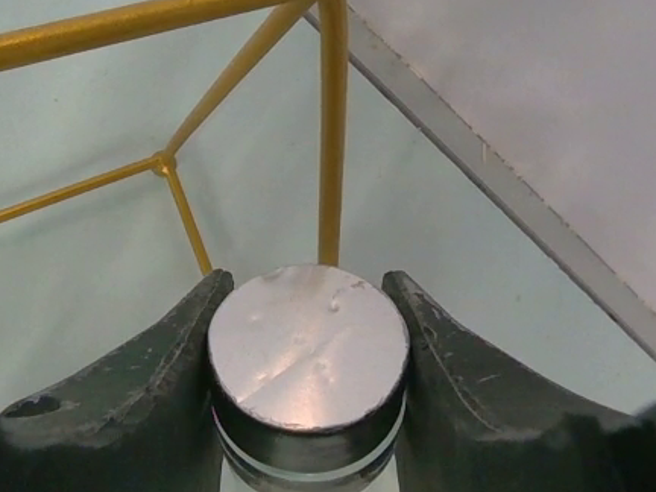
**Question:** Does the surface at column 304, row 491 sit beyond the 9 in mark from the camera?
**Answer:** no

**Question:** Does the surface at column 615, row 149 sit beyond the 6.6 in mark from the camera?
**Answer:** yes

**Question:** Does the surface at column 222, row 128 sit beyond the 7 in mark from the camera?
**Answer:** yes

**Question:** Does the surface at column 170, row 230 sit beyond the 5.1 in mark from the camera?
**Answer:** yes

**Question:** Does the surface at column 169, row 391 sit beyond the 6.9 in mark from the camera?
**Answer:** no

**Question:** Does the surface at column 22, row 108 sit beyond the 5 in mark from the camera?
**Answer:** yes

